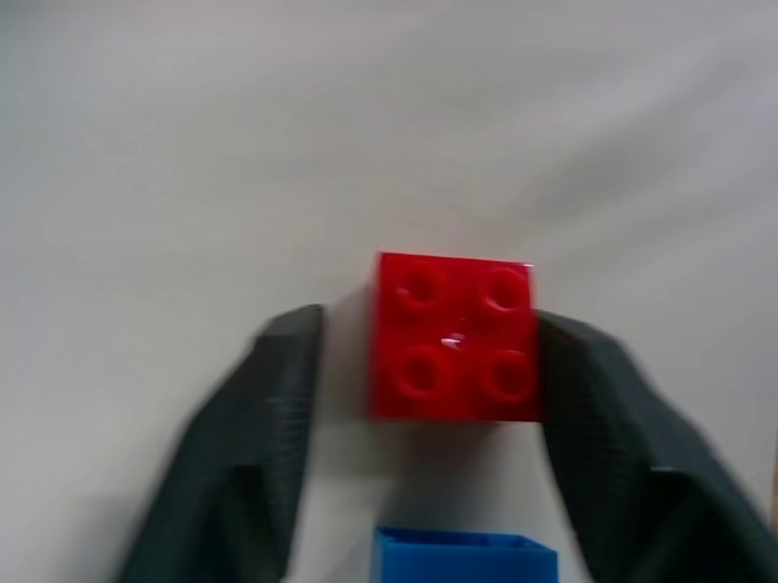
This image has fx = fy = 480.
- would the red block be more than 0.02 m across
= yes
